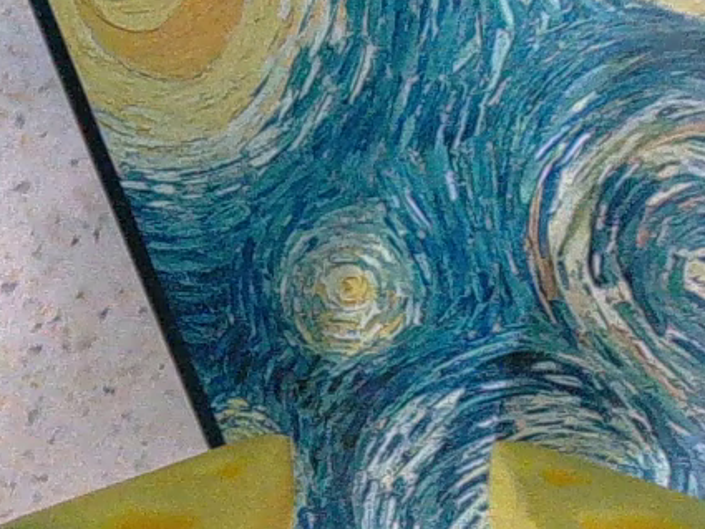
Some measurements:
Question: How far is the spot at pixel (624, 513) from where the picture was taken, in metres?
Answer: Estimated at 0.069 m.

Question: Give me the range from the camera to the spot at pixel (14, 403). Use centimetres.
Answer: Looks like 15.6 cm.

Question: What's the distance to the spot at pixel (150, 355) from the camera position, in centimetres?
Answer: Roughly 16.5 cm.

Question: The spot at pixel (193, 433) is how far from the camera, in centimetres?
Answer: Close to 16.9 cm.

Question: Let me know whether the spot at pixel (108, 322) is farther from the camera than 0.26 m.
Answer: No.

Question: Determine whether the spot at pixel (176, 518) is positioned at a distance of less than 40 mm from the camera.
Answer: No.

